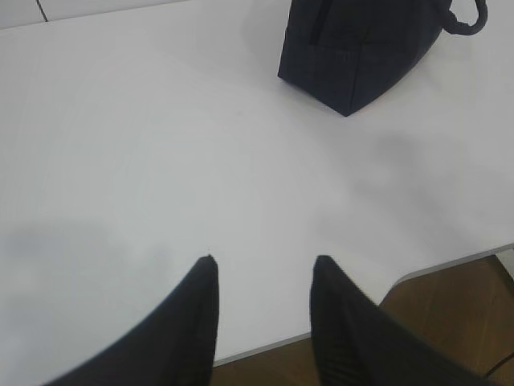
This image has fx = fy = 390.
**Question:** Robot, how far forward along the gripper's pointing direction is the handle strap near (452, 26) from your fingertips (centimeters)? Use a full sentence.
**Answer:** Only counting the approach direction, the handle strap near (452, 26) is forward of the fingertip plane by 33.9 cm.

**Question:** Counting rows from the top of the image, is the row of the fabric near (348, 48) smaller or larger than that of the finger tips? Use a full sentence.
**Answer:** The row number is smaller for the fabric near (348, 48).

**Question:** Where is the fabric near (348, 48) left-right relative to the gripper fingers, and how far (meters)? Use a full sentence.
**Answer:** The sideways correction needed to align the end effector with the fabric near (348, 48) is 0.099 m to the right.

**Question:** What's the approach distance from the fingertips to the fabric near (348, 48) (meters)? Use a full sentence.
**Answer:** Looking down the gripper's axis, the fingertips are behind the fabric near (348, 48) by 0.376 m.

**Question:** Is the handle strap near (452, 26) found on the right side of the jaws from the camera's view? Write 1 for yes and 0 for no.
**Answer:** 1

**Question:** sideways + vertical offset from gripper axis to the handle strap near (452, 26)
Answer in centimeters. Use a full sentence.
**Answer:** It's 19.5 cm to the right and 7.6 cm up in the gripper's frame.

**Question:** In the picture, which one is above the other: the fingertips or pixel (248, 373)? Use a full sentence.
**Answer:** The fingertips appear above pixel (248, 373) in the picture.

